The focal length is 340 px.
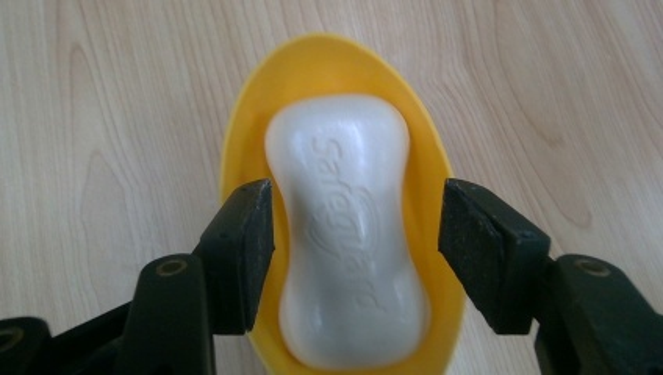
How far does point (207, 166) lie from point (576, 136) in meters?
0.19

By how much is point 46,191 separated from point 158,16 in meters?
0.11

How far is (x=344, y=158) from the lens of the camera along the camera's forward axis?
0.11 m

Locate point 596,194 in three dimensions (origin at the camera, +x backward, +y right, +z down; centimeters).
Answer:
(-16.6, 13.1, 0.4)

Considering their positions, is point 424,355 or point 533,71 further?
point 533,71

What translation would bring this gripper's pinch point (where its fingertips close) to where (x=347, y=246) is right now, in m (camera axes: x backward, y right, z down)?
(0.007, -0.004, 0.012)

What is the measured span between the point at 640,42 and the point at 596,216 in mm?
98

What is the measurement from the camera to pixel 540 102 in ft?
0.57

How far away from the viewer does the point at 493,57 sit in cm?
17.8

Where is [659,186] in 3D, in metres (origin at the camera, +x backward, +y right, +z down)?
(-0.166, 0.162, 0.000)

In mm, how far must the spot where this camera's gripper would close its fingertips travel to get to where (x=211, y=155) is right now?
91

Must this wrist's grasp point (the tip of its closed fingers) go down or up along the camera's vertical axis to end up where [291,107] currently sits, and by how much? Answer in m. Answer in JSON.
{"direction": "up", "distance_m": 0.034}

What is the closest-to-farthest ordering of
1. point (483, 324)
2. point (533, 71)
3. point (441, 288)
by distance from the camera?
point (441, 288) → point (483, 324) → point (533, 71)

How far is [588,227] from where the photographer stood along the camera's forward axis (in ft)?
0.54

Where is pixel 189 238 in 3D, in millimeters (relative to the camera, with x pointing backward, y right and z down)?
(-163, -68, 25)

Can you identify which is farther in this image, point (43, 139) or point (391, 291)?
point (43, 139)

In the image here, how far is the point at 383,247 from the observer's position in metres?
0.11

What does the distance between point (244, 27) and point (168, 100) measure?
0.183ft

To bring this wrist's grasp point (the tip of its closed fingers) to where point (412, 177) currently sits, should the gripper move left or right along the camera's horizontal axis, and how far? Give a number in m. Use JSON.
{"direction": "right", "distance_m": 0.019}

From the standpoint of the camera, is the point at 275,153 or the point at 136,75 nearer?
the point at 275,153

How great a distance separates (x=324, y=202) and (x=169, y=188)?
9.8 centimetres

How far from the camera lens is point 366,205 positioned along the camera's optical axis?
0.11m

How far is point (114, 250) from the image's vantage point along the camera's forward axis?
0.531 feet

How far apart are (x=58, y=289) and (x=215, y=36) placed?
146 millimetres

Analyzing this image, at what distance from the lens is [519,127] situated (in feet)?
0.56

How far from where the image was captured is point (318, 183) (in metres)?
0.11

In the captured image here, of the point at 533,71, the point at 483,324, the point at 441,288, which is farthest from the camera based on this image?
the point at 533,71
